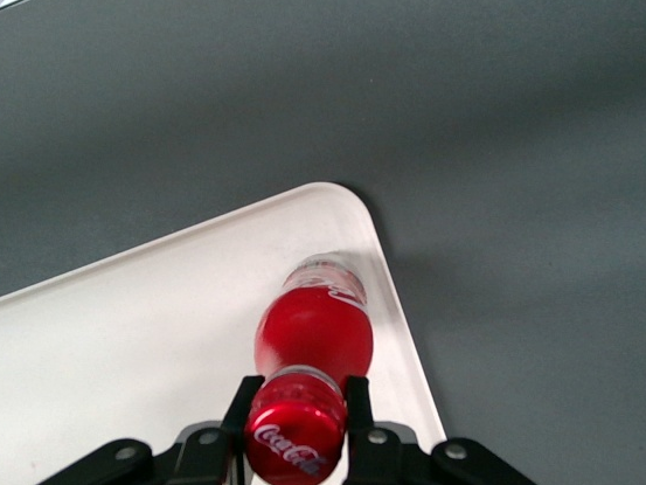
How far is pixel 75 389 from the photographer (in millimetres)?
329

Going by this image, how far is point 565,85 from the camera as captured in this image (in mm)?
283

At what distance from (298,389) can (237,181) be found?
0.700 feet

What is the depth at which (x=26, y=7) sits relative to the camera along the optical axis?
31.3 cm

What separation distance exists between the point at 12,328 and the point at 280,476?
309 millimetres

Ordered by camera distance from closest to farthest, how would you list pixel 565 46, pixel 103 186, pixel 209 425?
pixel 209 425 < pixel 565 46 < pixel 103 186

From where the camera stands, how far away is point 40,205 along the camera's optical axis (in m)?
0.32

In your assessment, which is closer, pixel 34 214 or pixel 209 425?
pixel 209 425

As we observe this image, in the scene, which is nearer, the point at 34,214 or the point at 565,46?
the point at 565,46

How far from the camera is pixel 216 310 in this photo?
0.32m

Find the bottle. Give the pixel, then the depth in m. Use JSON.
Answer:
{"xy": [312, 334], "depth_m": 0.157}

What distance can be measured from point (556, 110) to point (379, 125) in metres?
0.11

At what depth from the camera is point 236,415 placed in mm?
125

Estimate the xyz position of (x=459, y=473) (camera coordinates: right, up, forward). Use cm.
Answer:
(2.9, -4.8, 9.3)

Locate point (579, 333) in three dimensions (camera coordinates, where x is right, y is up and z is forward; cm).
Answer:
(17.0, -6.0, 29.3)

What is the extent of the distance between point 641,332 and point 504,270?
0.10 m

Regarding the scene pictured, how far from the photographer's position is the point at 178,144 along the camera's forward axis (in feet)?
1.02

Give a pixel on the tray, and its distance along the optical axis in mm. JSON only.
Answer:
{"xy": [99, 354], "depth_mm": 326}

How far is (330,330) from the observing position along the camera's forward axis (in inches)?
6.35
